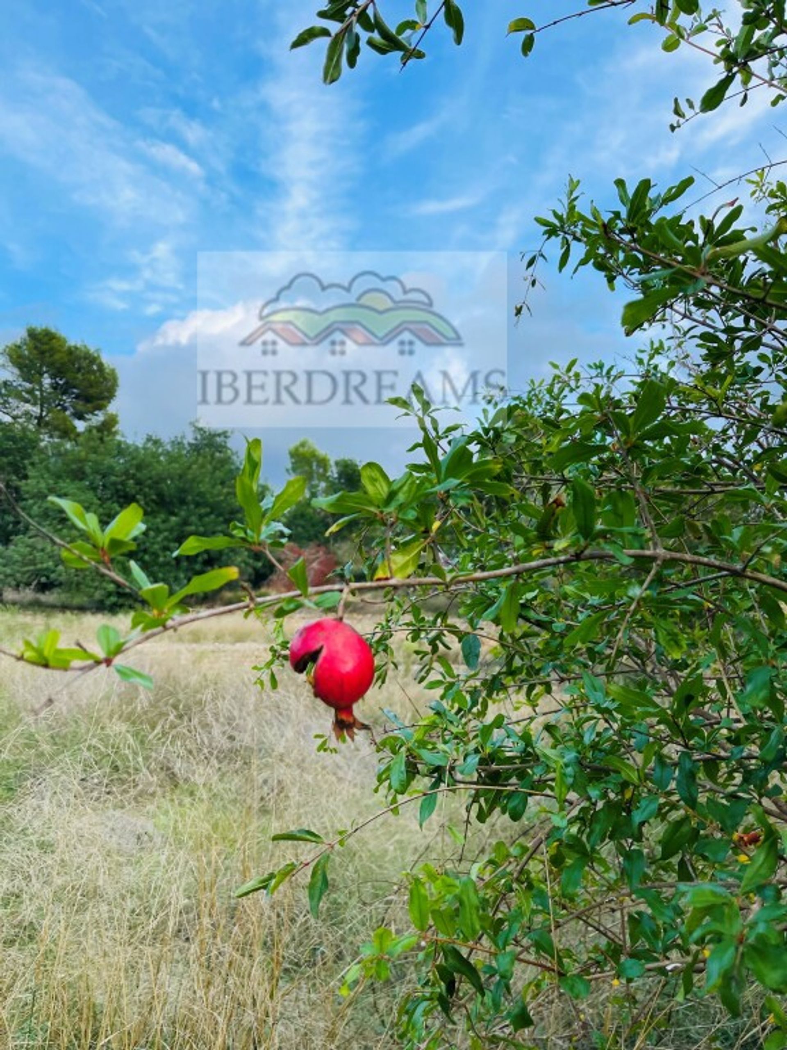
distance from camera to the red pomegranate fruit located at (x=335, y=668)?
84.7 centimeters
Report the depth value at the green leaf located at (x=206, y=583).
84.0 centimeters
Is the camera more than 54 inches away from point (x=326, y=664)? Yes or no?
No
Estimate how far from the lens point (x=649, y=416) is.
115.2 centimeters
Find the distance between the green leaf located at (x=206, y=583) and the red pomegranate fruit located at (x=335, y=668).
10.9 centimeters
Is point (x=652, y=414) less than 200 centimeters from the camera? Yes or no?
Yes
